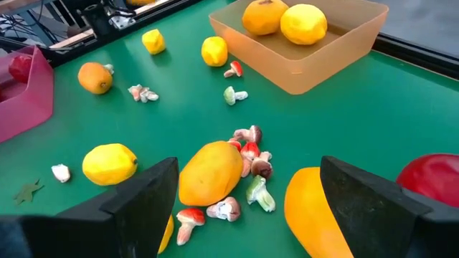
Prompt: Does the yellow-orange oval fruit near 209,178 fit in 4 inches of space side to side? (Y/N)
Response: Y

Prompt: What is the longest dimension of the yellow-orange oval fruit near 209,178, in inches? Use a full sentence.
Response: Tip to tip, the yellow-orange oval fruit near 209,178 measures about 3.1 inches.

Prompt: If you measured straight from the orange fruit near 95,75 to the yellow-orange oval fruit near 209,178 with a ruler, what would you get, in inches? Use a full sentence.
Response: A string stretched from the orange fruit near 95,75 to the yellow-orange oval fruit near 209,178 would measure 13.7 inches.

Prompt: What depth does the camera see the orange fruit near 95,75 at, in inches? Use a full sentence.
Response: The orange fruit near 95,75 is at a depth of 17.4 inches.

